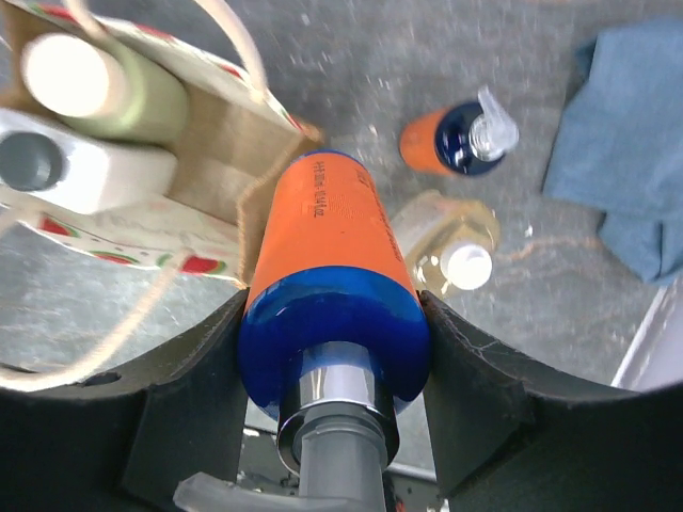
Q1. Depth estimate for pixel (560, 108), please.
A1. From the lens, pixel (560, 108) is about 43.7 centimetres away.

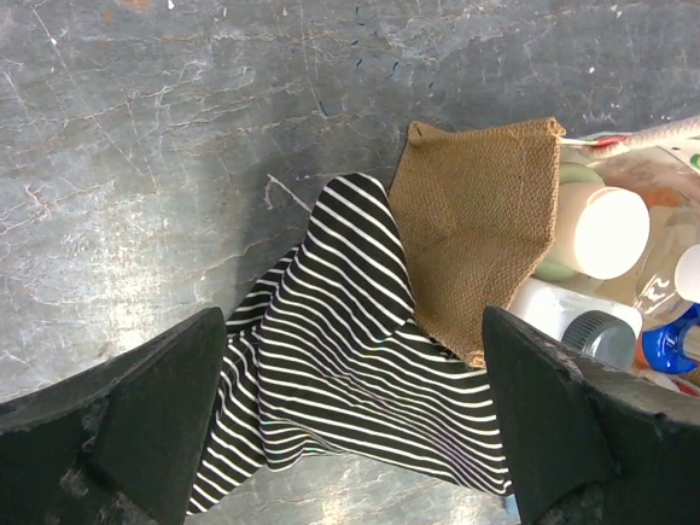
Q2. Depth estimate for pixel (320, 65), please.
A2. From the lens, pixel (320, 65) is about 33.0 centimetres away.

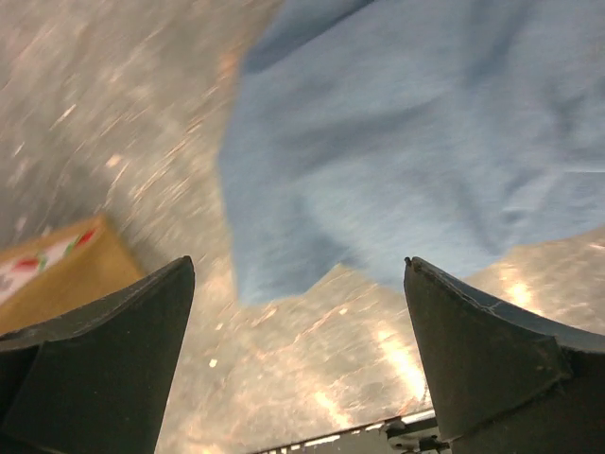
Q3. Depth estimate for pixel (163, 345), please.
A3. From the lens, pixel (163, 345) is about 11.6 centimetres away.

